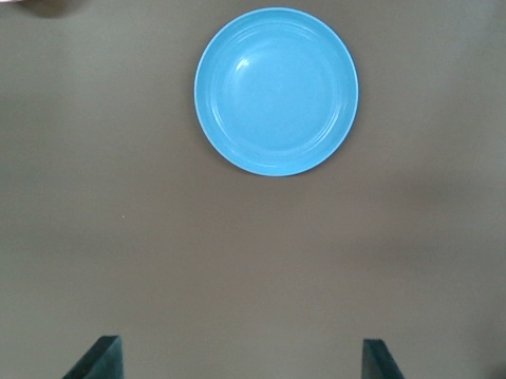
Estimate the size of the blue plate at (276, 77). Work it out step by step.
True size ≈ 20.0 cm
Opposite edges: (276, 8), (276, 175)
Size in the image = 175 - 8 = 167 px
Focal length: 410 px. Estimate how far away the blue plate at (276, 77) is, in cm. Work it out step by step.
Distance = focal length × true size / size in the image = 410 × 20.0 / 167 = 49.1 cm
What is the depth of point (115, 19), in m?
0.500
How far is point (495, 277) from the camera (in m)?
0.574
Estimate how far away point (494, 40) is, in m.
0.493
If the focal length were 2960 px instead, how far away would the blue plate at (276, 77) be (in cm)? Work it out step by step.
Distance = focal length × true size / size in the image = 2960 × 20.0 / 167 = 354.5 cm
